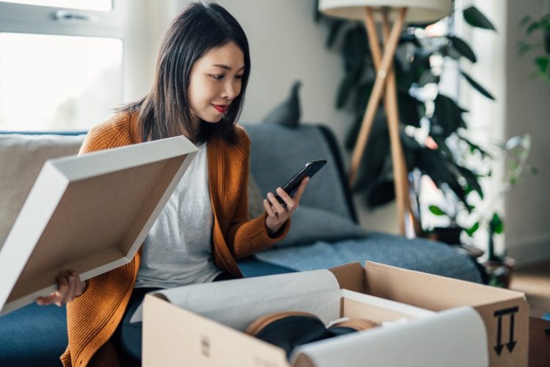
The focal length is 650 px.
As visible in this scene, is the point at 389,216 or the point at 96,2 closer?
the point at 96,2

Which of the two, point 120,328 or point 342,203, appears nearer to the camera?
point 120,328

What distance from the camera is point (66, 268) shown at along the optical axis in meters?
1.06

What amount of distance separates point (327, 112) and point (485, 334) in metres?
2.45

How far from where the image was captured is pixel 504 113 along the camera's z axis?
381 cm

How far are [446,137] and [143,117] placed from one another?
1897 mm

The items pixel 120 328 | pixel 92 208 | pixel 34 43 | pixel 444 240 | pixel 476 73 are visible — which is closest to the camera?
pixel 92 208

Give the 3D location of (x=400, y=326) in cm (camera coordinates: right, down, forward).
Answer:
(14, 16, 71)

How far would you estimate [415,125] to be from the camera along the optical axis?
304 cm

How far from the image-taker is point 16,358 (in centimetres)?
134

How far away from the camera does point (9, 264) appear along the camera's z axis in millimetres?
840

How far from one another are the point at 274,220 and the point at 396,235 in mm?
1253

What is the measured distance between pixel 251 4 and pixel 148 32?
1.56 feet

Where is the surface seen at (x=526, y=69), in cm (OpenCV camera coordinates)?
(151, -68, 392)

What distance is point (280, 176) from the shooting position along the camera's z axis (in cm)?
250

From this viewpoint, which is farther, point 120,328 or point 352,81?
point 352,81

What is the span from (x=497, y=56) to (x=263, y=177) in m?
2.04

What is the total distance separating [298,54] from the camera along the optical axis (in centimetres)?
301

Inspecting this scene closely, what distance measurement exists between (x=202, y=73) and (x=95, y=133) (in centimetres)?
26

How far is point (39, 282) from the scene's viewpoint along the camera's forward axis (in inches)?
39.7

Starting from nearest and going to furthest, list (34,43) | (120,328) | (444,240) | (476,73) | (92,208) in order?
(92,208), (120,328), (34,43), (444,240), (476,73)

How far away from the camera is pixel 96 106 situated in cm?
252

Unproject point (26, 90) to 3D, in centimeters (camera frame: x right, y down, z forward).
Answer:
(-89, -33, 235)
